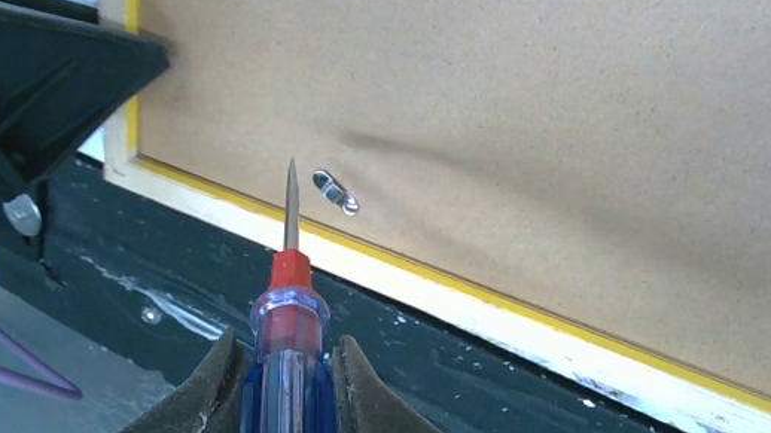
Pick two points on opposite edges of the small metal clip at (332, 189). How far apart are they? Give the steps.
Actual size: about 2.5 cm
Endpoints: (314, 171), (356, 213)
Apparent size = sqrt((356 - 314)^2 + (213 - 171)^2) = 59 px
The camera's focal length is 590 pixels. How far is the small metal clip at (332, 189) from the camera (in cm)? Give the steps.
Distance = focal length * actual size / apparent size = 590 * 2.5 / 59 = 25.0 cm
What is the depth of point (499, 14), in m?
0.19
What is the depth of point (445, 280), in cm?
24.0
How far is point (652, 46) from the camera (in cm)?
17.7
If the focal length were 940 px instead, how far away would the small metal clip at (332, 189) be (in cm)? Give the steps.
Distance = focal length * actual size / apparent size = 940 * 2.5 / 59 = 39.8 cm
